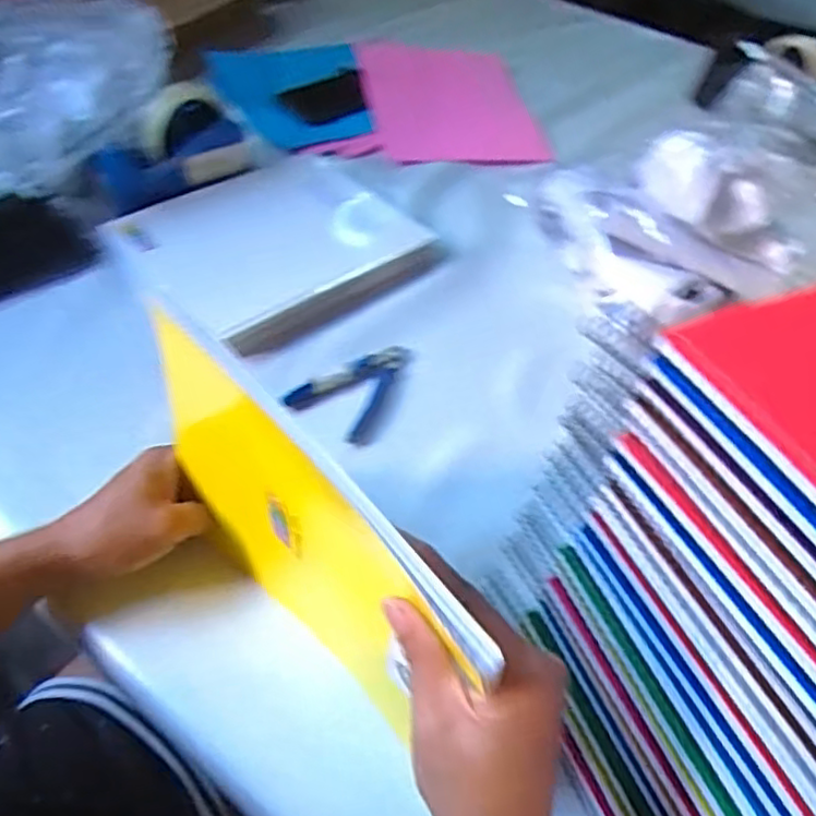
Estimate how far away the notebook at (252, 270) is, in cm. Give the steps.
Edge pixels: (104, 227), (444, 257)
Real size across the view: about 33.1 cm
Size in pixels = sqrt((444 - 104)^2 + (257 - 227)^2) = 341 px
Focal length: about 720 px
Distance from the camera = focal length * real size / size in pixels = 720 * 33.1 / 341 = 69.9 cm
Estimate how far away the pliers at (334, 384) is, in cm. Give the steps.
Edge pixels: (401, 346), (346, 442)
Real size across the view: about 9.2 cm
Size in pixels = sqrt((401 - 346)^2 + (442 - 346)^2) = 111 px
Distance from the camera = focal length * real size / size in pixels = 720 * 9.2 / 111 = 59.7 cm
